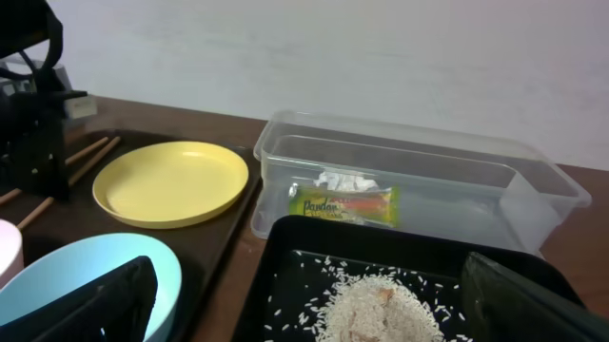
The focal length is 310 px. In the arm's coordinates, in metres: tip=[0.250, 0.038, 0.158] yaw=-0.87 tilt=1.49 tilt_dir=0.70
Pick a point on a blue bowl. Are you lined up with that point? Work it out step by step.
Blue bowl: at (83, 260)
Going straight down, the gripper lands: below the image
Offset right in the image ≈ -0.172 m
Offset up in the image ≈ 0.114 m
Image right, in the arm's axes = (cos(yaw), sin(yaw)) = (cos(-0.87), sin(-0.87)) = (0.645, -0.764)
Image up, in the arm's axes = (-sin(yaw), cos(yaw)) = (0.764, 0.645)
Move = offset right · image right + offset up · image up = -0.172 · (0.645, -0.764) + 0.114 · (0.764, 0.645) = (-0.024, 0.205) m
Goal = tip + move = (0.250, 0.038) + (-0.024, 0.205) = (0.226, 0.243) m
Length of the move = √((-0.024)² + 0.205²) = 0.206 m
Lined up (within 0.02 m)? 0.206 ≥ 0.02, so no
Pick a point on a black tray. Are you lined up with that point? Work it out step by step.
Black tray: at (375, 248)
Going straight down, the gripper lands: below the image
Offset right in the image ≈ 0.080 m
Offset up in the image ≈ 0.164 m
Image right, in the arm's axes = (cos(yaw), sin(yaw)) = (cos(-0.87), sin(-0.87)) = (0.645, -0.764)
Image up, in the arm's axes = (-sin(yaw), cos(yaw)) = (0.764, 0.645)
Move = offset right · image right + offset up · image up = 0.080 · (0.645, -0.764) + 0.164 · (0.764, 0.645) = (0.177, 0.045) m
Goal = tip + move = (0.250, 0.038) + (0.177, 0.045) = (0.427, 0.083) m
Length of the move = √(0.177² + 0.045²) = 0.183 m
Lined up (within 0.02 m)? 0.183 ≥ 0.02, so no
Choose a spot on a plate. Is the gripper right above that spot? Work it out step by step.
Plate: at (169, 184)
Going straight down, the gripper lands: below the image
Offset right in the image ≈ -0.165 m
Offset up in the image ≈ 0.273 m
Image right, in the arm's axes = (cos(yaw), sin(yaw)) = (cos(-0.87), sin(-0.87)) = (0.645, -0.764)
Image up, in the arm's axes = (-sin(yaw), cos(yaw)) = (0.764, 0.645)
Move = offset right · image right + offset up · image up = -0.165 · (0.645, -0.764) + 0.273 · (0.764, 0.645) = (0.102, 0.302) m
Goal = tip + move = (0.250, 0.038) + (0.102, 0.302) = (0.352, 0.340) m
Length of the move = √(0.102² + 0.302²) = 0.319 m
Lined up (within 0.02 m)? 0.319 ≥ 0.02, so no
